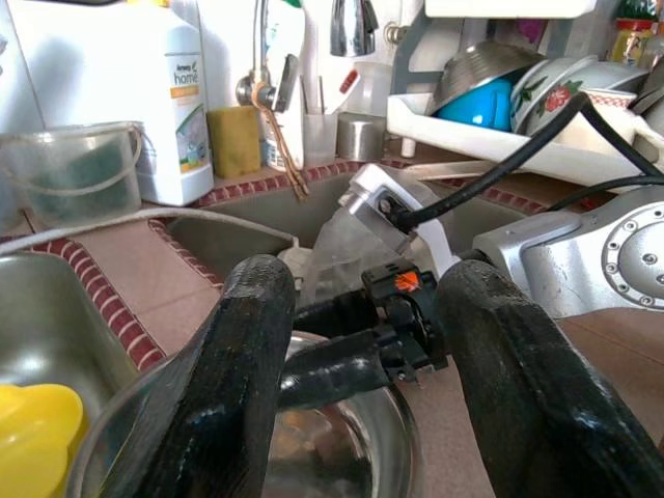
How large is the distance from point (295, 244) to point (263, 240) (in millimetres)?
55

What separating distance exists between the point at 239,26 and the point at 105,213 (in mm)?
306

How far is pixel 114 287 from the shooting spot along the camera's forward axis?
0.327m

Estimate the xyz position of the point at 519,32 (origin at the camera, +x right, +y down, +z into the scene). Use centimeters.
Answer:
(28.8, -33.2, 65.0)

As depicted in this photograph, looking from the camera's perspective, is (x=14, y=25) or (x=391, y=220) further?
(x=14, y=25)

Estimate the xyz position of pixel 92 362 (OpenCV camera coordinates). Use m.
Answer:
(-0.224, 0.109, 0.384)

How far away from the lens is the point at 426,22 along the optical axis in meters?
0.665

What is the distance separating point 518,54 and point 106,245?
61.0cm

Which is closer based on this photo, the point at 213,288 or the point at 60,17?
the point at 213,288

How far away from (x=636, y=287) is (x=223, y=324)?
0.209 m

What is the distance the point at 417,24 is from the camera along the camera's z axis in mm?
661

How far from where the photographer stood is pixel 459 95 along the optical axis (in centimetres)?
63.8

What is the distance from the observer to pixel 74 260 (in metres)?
0.370

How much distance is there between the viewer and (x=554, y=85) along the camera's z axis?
1.870 ft

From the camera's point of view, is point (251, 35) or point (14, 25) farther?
point (251, 35)

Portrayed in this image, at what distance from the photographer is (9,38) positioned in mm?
403

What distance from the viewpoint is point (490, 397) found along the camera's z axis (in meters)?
0.073

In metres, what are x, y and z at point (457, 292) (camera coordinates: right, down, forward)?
(0.027, 0.011, 0.094)

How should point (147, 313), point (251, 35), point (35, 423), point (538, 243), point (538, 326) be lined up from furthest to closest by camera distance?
point (251, 35) > point (35, 423) > point (147, 313) > point (538, 243) > point (538, 326)

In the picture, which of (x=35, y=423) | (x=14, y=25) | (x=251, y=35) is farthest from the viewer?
(x=251, y=35)

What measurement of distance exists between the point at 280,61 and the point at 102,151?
0.262 meters

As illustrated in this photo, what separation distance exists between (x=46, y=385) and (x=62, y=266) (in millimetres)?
104

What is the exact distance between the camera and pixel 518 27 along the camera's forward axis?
2.132 feet
